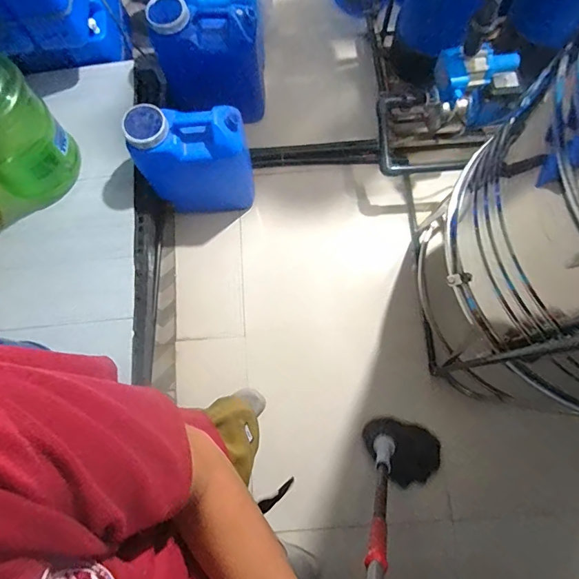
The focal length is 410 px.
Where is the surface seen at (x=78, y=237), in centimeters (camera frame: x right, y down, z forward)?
(-67.7, -16.7, 132.4)

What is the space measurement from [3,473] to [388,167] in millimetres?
1318

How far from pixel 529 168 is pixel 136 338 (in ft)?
3.623

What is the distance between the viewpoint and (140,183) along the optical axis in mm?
1341

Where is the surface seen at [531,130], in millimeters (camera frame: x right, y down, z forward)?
(458, -301, 782)

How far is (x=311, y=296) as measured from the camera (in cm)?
154.9

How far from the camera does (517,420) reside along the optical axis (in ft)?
4.913

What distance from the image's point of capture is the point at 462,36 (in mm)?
1230

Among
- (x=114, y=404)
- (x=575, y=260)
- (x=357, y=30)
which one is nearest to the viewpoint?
(x=114, y=404)

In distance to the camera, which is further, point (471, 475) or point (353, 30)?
point (353, 30)

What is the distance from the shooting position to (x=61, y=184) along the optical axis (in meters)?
1.314

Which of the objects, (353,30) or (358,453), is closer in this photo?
(358,453)

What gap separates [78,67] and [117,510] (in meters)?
1.621

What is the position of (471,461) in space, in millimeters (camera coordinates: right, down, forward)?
(661, 626, 1505)

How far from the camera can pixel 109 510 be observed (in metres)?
0.222

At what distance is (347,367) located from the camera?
1.453 metres

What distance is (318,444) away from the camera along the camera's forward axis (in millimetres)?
1381

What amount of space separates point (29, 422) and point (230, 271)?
4.445 ft

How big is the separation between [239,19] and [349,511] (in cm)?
153.5

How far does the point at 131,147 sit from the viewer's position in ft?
3.753

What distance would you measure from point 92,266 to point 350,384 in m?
0.937

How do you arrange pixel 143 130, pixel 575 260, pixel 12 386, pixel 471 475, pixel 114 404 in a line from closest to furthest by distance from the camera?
pixel 12 386, pixel 114 404, pixel 575 260, pixel 143 130, pixel 471 475

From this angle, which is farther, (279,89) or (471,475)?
(279,89)
